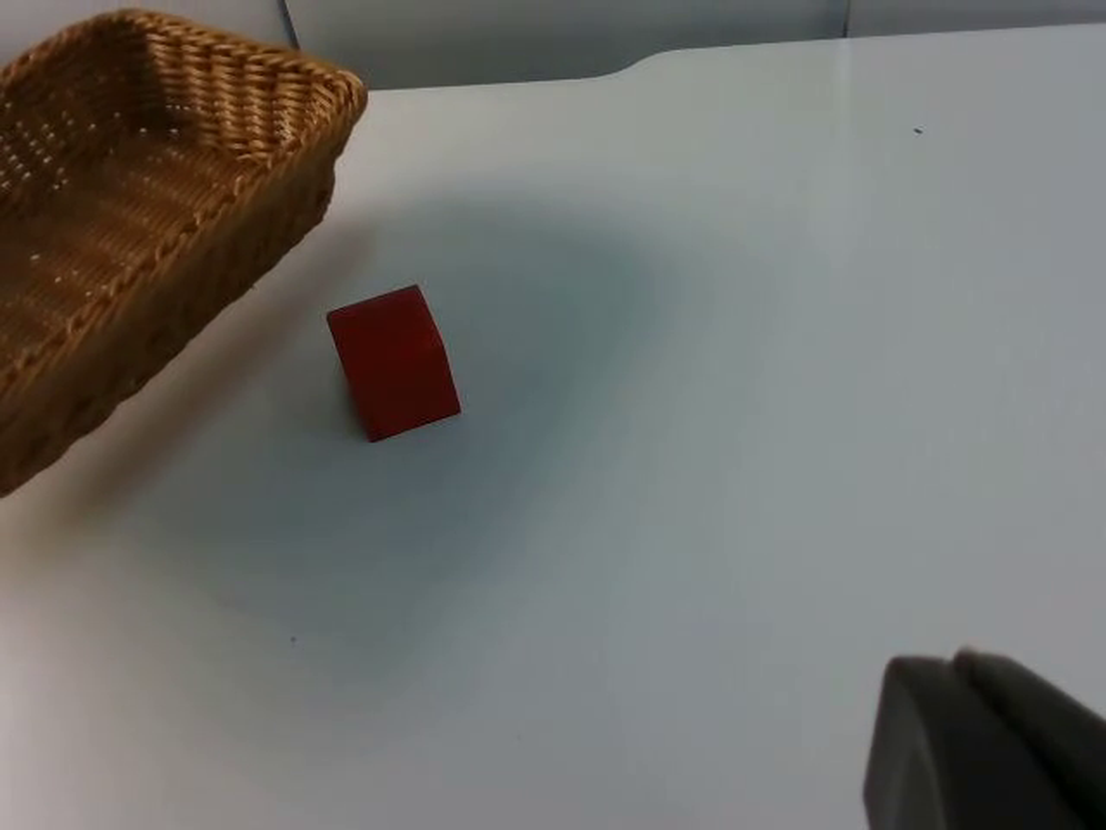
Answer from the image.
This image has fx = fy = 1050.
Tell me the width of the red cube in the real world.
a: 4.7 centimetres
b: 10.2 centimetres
a
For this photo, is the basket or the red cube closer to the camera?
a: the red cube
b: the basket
a
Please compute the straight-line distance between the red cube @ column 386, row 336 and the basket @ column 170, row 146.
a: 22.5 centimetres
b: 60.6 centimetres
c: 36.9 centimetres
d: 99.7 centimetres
a
